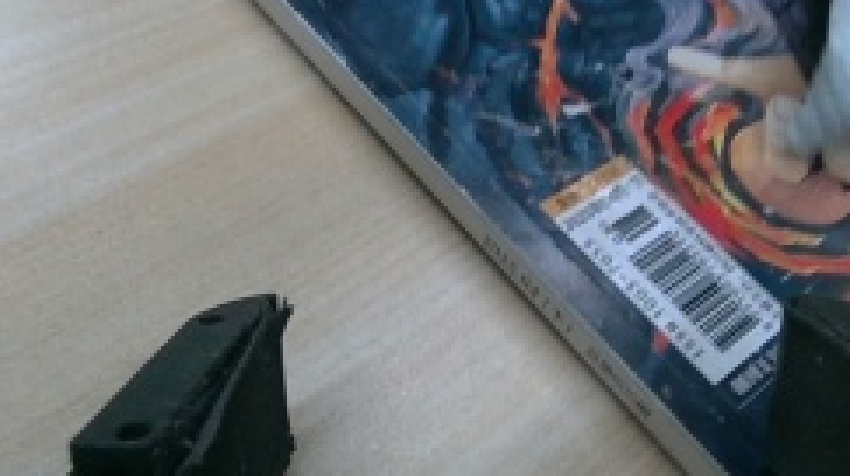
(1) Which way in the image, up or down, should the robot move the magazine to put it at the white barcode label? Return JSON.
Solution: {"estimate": "down"}
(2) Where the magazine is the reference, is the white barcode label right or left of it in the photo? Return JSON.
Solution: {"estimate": "right"}
